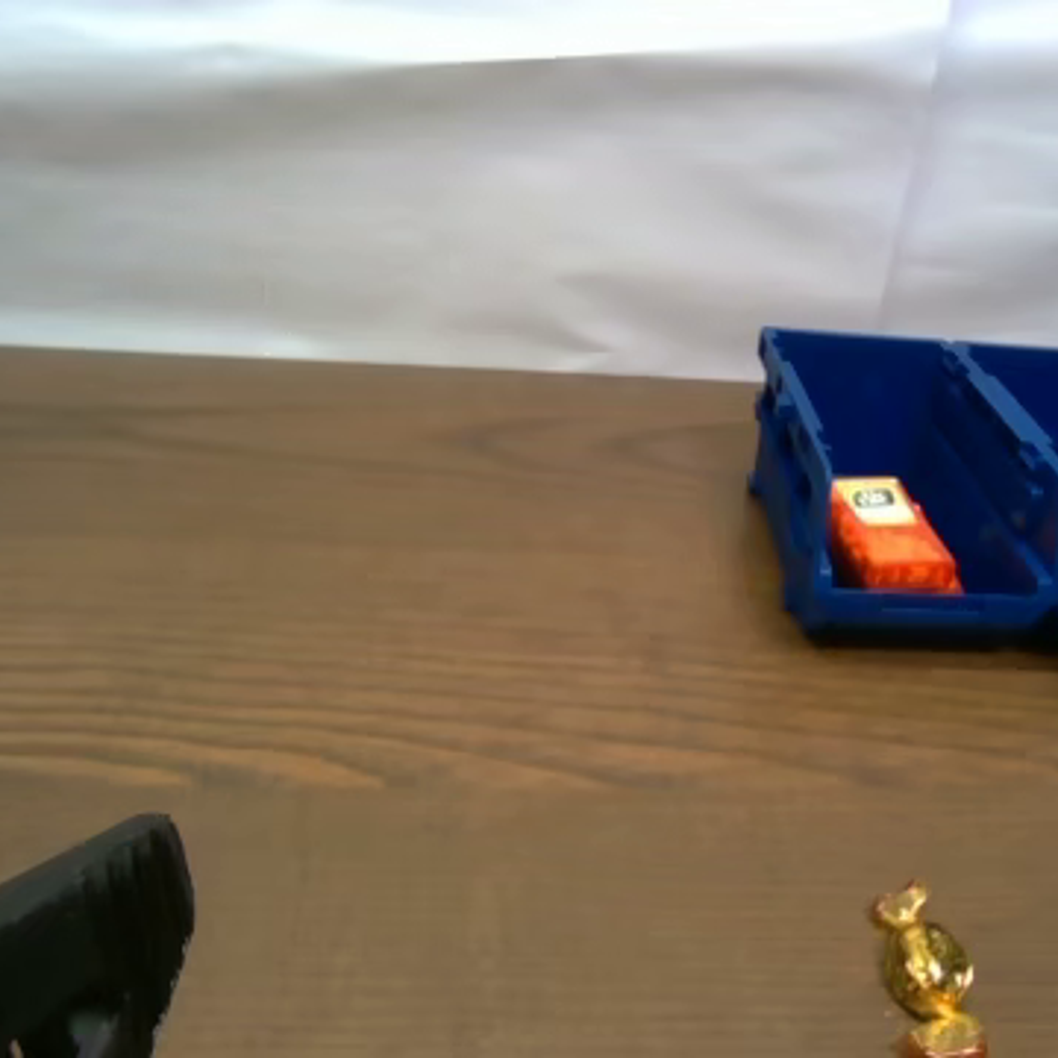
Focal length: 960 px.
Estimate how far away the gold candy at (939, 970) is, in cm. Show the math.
Actual span ≈ 2.5 cm
Endpoints: (886, 981), (970, 965)
Span in the image = √((970 − 886)² + (981 − 965)²) = 86 px
Depth = focal length × actual span / span in the image = 960 × 2.5 / 86 = 27.9 cm
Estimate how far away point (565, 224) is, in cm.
56.2
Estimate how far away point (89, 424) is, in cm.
51.2
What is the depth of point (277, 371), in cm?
58.5
